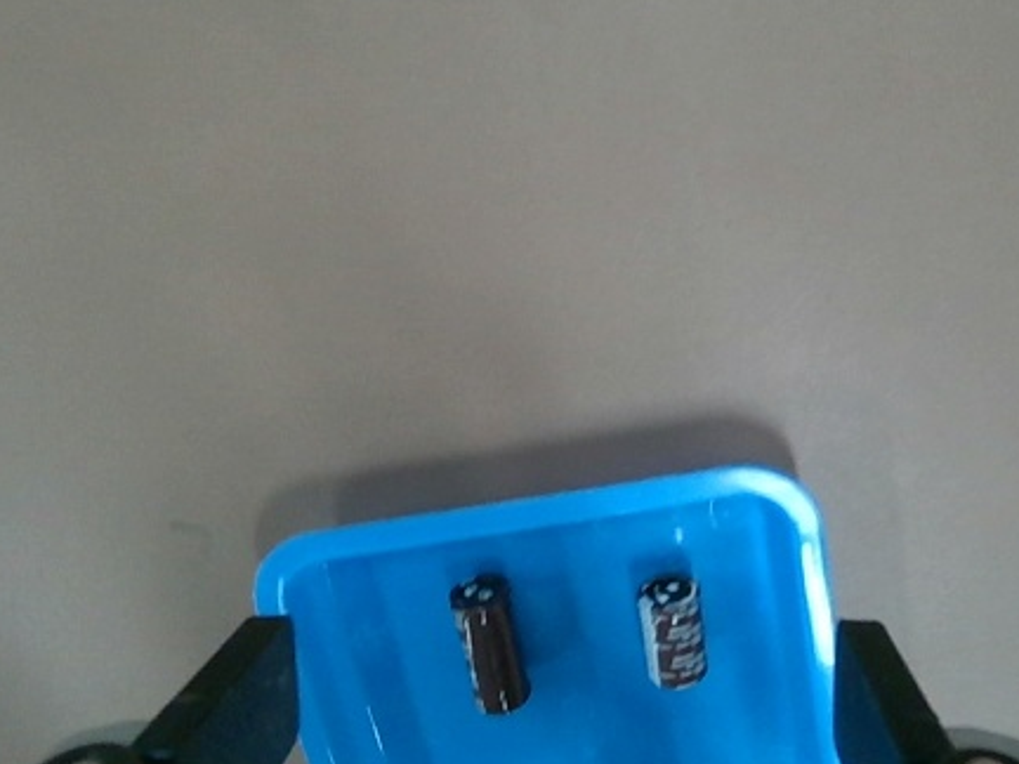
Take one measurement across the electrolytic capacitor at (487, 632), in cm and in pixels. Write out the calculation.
True span ≈ 6.6 cm
Opposite edges: (476, 579), (504, 713)
Apparent span = √((504 − 476)² + (713 − 579)²) = 137 px
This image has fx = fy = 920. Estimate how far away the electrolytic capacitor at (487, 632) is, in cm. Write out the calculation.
Depth = focal length × true span ÷ apparent span = 920 × 6.6 ÷ 137 = 44.3 cm
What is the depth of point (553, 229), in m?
0.40
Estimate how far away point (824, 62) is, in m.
0.38
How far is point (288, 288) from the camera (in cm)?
40.7
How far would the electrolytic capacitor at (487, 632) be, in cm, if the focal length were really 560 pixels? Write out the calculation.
Depth = focal length × true span ÷ apparent span = 560 × 6.6 ÷ 137 = 27.0 cm
